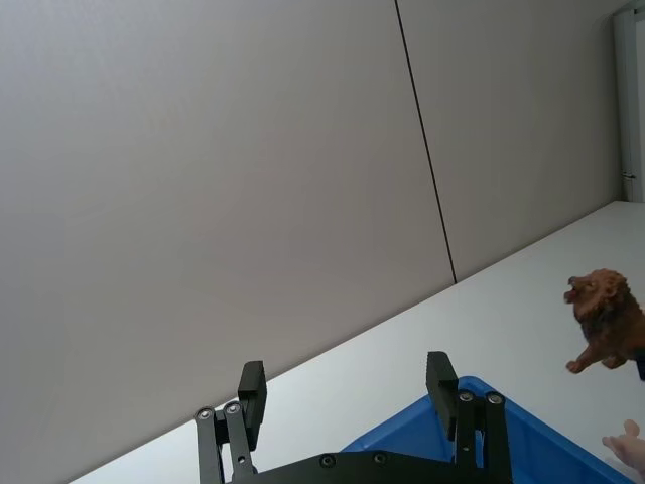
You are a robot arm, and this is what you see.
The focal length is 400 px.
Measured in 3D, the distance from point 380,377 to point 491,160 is 0.398 m.
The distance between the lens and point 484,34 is 0.607 m.
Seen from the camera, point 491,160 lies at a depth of 0.658 m.
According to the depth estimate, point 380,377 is 0.513 m from the camera.
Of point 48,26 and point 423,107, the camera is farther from point 423,107.
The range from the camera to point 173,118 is 0.465 m.
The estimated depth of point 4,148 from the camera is 0.405 m.
